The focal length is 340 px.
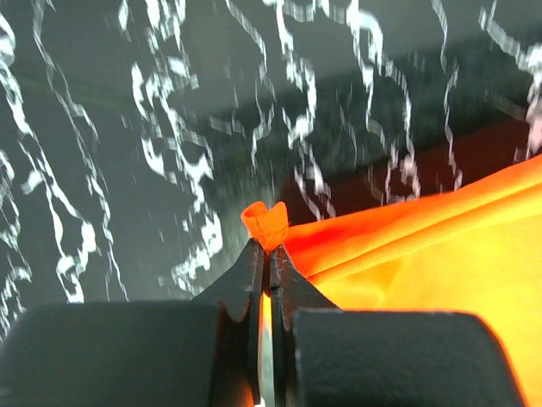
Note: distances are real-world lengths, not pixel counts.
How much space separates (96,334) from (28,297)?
33.5cm

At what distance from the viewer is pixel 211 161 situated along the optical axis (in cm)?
25.6

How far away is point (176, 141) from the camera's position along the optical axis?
257 mm

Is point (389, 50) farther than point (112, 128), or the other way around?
point (112, 128)

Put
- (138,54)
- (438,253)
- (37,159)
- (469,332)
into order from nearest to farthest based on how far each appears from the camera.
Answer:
1. (469,332)
2. (438,253)
3. (138,54)
4. (37,159)

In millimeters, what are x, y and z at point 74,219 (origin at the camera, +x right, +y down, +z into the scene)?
(-163, 13, 277)

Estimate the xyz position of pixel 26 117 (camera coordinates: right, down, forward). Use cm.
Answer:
(-19.7, -6.9, 26.9)

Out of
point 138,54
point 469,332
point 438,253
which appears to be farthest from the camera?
point 138,54

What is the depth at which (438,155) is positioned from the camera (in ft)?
0.77

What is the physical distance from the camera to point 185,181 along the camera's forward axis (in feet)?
0.85

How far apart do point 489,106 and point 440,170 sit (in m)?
0.05

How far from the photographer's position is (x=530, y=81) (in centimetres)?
22.1

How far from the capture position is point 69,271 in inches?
11.20

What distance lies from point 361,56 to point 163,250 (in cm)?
20.8

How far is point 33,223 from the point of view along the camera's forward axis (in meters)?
0.28

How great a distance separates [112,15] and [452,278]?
1.008ft

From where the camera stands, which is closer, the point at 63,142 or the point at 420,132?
the point at 420,132

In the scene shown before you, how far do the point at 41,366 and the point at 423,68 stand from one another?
0.26 m

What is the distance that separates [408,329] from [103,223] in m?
0.28

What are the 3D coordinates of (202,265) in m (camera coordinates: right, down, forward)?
(-0.055, 0.049, 0.269)

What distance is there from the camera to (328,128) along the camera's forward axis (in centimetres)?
24.2

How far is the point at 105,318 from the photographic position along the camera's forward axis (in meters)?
0.03

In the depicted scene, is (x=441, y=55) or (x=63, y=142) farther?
(x=63, y=142)
